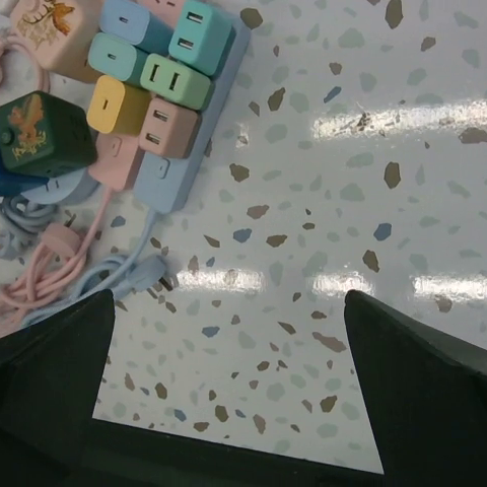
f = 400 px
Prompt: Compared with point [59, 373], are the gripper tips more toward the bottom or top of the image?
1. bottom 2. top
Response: 2.

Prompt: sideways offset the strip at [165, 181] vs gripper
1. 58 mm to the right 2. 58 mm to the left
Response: 2.

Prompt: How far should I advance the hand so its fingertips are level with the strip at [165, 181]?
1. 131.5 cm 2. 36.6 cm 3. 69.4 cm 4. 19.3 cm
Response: 4.

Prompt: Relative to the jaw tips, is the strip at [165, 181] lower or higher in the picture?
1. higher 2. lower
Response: 1.

